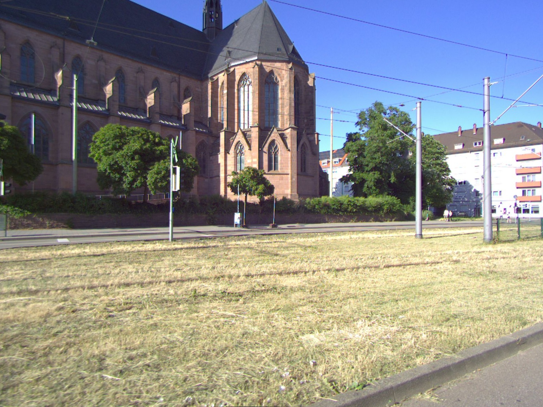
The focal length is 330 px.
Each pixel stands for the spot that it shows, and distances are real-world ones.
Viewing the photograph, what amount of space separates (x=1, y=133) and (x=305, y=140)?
33528 millimetres

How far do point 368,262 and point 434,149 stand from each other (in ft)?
223

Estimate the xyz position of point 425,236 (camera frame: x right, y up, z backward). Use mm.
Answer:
(7248, -1520, -16191)

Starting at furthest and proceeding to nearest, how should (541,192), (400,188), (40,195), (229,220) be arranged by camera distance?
(541,192)
(400,188)
(229,220)
(40,195)

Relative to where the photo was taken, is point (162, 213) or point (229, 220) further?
point (229, 220)

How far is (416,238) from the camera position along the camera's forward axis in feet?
50.8

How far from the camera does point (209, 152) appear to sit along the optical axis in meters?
46.9

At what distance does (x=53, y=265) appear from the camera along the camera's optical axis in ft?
26.6

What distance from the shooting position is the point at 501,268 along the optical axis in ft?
26.6

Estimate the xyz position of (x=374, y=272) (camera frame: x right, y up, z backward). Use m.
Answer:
(2.27, -1.47, -7.52)

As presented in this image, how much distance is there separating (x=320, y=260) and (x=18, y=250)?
1030 centimetres

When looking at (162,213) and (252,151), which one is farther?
(252,151)

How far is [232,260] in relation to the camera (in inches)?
357

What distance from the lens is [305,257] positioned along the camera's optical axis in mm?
9739

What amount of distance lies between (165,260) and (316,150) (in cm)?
3977

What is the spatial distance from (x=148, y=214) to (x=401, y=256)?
23.0 meters

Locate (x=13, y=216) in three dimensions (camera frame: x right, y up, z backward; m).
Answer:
(-18.32, -0.90, -22.74)

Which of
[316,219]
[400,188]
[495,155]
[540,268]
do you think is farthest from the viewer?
[495,155]

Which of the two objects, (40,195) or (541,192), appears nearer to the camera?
(40,195)

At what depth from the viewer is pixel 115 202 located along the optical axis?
2662 cm

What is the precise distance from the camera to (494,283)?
20.2ft

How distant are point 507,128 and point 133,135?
3335 inches

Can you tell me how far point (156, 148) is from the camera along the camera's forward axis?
2622 centimetres
